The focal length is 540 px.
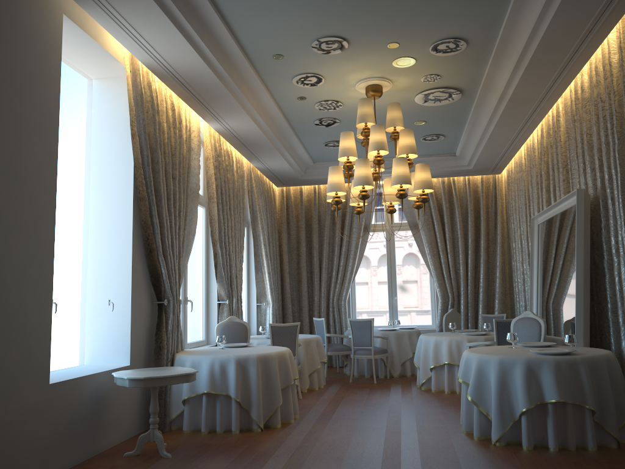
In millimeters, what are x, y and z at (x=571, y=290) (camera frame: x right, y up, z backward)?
(3132, -682, -6542)

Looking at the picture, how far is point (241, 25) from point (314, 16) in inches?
31.2

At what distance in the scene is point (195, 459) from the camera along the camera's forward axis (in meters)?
4.92

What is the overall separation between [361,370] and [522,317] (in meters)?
4.08

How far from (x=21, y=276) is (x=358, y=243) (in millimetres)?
8371

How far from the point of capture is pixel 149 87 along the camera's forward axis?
6384 millimetres

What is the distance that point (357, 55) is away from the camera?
650cm

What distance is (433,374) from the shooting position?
27.3ft

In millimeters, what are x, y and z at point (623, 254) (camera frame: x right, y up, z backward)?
(3297, -217, -5738)

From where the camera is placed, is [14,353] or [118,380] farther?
[118,380]

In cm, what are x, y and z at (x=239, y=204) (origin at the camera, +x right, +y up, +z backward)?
(-129, 52, -958)

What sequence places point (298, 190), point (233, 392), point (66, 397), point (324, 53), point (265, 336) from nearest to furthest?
point (66, 397) → point (233, 392) → point (324, 53) → point (265, 336) → point (298, 190)

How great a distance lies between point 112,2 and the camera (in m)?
4.77

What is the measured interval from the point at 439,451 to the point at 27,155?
4.41 m

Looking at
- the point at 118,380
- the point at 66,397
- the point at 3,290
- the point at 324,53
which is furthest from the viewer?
the point at 324,53

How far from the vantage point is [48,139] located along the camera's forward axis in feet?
15.3

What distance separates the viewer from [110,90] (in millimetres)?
6309

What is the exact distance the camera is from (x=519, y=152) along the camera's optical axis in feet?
33.9

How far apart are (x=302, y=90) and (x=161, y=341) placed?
150 inches

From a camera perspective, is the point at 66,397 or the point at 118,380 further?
the point at 118,380

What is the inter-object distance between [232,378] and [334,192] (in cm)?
268

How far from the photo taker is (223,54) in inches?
244
